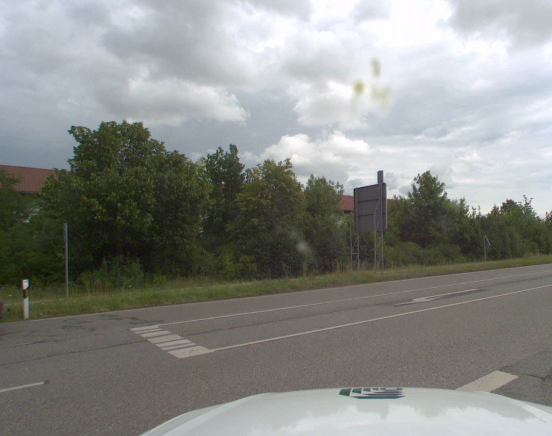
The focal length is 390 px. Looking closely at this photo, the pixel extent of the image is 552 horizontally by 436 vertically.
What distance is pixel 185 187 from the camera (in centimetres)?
2111

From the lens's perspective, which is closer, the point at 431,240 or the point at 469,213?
the point at 431,240

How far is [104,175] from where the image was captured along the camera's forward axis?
64.6 feet

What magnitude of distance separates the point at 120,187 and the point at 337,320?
17.2 m

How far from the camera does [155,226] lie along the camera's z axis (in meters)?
21.5

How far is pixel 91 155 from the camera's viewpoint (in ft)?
71.3

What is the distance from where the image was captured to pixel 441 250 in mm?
31428

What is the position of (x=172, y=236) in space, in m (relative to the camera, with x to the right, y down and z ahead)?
(-5.09, 1.01, 22.09)

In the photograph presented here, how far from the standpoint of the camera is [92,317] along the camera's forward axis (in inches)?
452

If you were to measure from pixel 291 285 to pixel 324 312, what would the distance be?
613 cm

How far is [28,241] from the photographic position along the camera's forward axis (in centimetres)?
2417

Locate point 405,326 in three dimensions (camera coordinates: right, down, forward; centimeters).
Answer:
(247, 202, 697)

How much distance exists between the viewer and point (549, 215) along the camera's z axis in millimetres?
47786

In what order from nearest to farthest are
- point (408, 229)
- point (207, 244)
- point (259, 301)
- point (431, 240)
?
1. point (259, 301)
2. point (207, 244)
3. point (431, 240)
4. point (408, 229)

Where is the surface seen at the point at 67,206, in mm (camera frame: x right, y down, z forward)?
(-8782, -425, 19828)

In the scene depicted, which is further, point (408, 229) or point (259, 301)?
point (408, 229)

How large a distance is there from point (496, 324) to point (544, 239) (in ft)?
143

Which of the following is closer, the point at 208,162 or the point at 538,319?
the point at 538,319

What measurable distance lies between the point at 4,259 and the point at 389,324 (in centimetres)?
2033

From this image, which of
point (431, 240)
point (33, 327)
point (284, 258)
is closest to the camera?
point (33, 327)

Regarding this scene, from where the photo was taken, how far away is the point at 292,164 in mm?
26088

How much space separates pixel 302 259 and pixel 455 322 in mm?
17021

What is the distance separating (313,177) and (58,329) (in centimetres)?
2771
